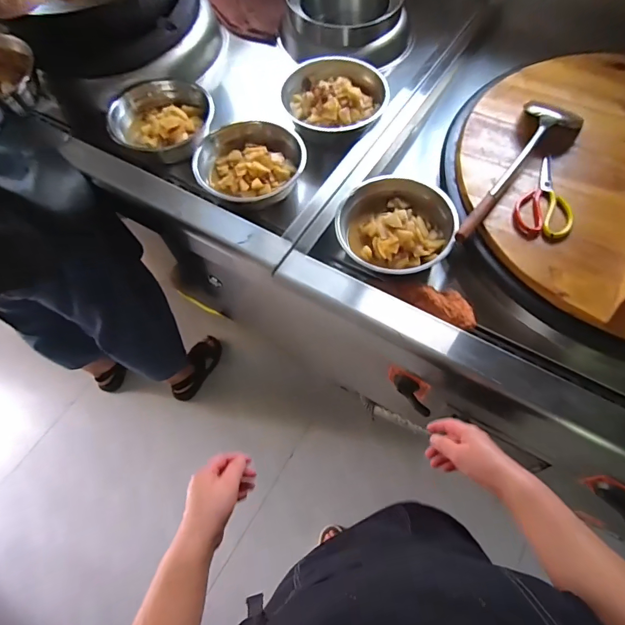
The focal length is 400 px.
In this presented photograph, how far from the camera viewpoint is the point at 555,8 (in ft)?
5.471

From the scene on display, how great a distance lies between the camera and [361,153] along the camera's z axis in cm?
90.7

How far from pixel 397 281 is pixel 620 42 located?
5.342 ft

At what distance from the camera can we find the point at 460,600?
0.851ft

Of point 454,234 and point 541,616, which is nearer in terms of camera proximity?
point 541,616

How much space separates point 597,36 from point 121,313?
2042 mm

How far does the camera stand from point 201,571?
15.38 inches

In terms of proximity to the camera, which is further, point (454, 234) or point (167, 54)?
point (167, 54)

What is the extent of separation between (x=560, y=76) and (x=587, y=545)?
97.6 cm

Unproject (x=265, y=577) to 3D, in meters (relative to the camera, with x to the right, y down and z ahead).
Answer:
(-0.140, 0.822, 1.176)

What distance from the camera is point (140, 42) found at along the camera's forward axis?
3.739 ft

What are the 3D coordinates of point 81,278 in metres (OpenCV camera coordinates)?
(-0.469, -0.064, 0.876)

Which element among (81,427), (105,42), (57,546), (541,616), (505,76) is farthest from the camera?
(81,427)

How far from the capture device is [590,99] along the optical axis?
2.907 feet

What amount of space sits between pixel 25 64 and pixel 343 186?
2.553 feet

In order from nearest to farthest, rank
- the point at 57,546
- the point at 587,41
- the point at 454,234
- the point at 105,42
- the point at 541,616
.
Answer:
1. the point at 541,616
2. the point at 454,234
3. the point at 105,42
4. the point at 57,546
5. the point at 587,41

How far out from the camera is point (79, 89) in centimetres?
112.2

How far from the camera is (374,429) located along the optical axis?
54.61 inches

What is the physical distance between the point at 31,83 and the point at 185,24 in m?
0.389

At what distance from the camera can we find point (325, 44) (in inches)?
44.41

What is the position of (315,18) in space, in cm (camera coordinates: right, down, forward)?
(1.7, -77.1, 113.8)

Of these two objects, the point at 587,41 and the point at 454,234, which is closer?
the point at 454,234

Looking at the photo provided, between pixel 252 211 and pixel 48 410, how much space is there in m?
1.744
